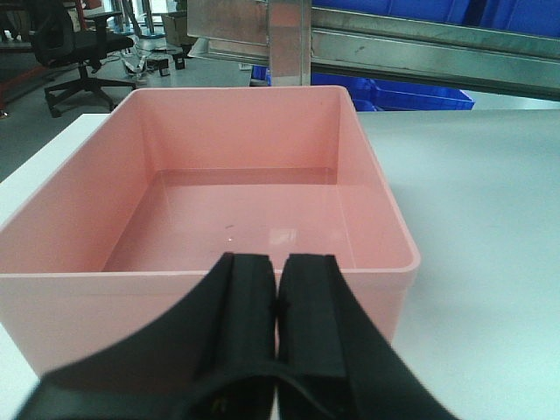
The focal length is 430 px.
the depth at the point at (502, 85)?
It's roughly 60.2 centimetres from the lens.

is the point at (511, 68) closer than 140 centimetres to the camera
yep

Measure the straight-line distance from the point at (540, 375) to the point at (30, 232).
34.6 centimetres or so.

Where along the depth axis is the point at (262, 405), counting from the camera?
7.6 centimetres or so.

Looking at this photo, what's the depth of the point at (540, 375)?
Depth: 29.0 centimetres.

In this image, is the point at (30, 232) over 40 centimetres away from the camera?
nope

